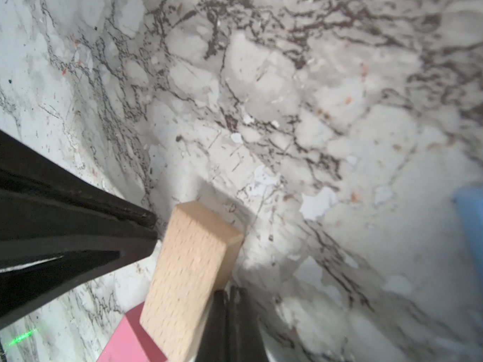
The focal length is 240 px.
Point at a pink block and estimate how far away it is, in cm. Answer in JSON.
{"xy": [131, 360], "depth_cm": 11.6}
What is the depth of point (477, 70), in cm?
6.1
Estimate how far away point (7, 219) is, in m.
0.072
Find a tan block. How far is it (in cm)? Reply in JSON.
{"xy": [202, 241], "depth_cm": 9.0}
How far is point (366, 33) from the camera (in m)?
0.074
